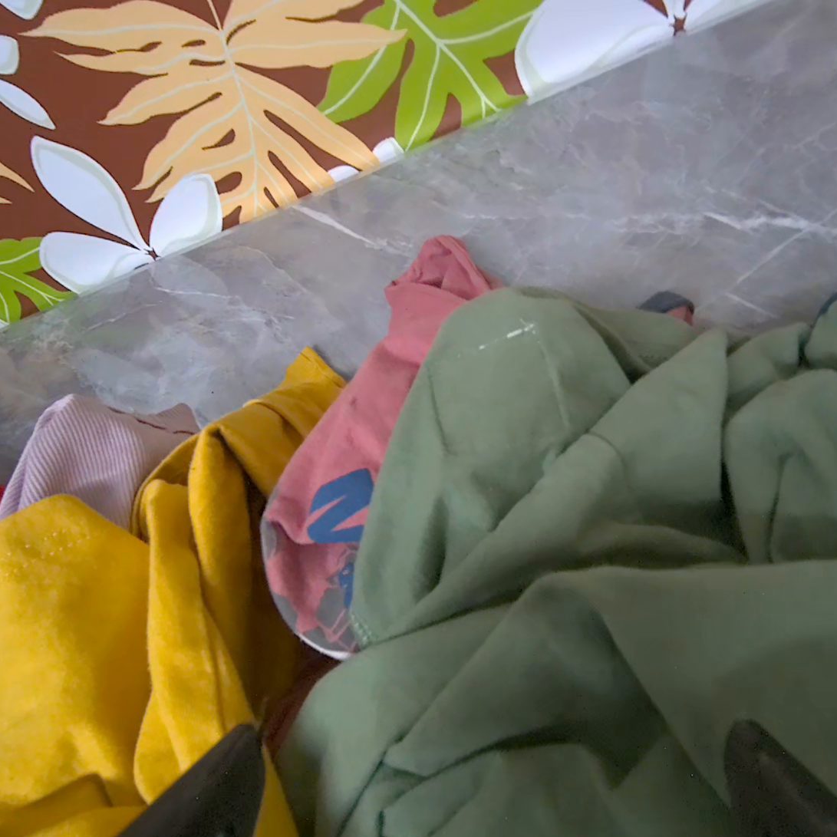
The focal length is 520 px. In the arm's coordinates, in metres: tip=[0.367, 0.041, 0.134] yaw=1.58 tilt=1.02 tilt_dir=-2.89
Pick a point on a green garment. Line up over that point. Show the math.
Green garment: at (799, 528)
Going straight down, the gripper lands at: (538, 756)
Offset right in the picture ≈ 0.069 m
Offset up in the picture ≈ 0.048 m
Picture right, in the arm's axes = (cos(yaw), sin(yaw)) = (cos(1.58), sin(1.58)) = (-0.009, 1.000)
Picture up, in the arm's axes = (-sin(yaw), cos(yaw)) = (-1.000, -0.009)
Move = offset right * picture right + offset up * picture up = 0.069 * (-0.009, 1.000) + 0.048 * (-1.000, -0.009) = (-0.049, 0.069) m
Target = tip + move = (0.367, 0.041) + (-0.049, 0.069) = (0.318, 0.110) m
Length of the move = sqrt((-0.049)^2 + 0.069^2) = 0.085 m
Already lined up (within 0.02 m)? 0.085 >= 0.02, so no
